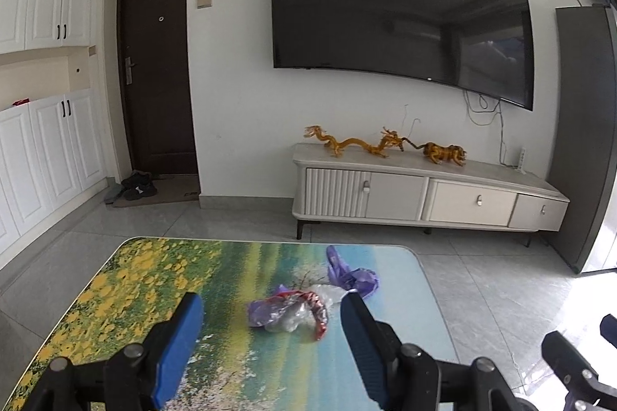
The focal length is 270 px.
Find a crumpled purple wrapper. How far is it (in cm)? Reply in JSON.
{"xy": [350, 276], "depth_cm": 36.1}
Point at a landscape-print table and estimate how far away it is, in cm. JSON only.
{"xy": [231, 392], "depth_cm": 25.2}
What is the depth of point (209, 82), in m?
1.298
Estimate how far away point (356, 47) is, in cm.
104.6
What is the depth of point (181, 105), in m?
1.957
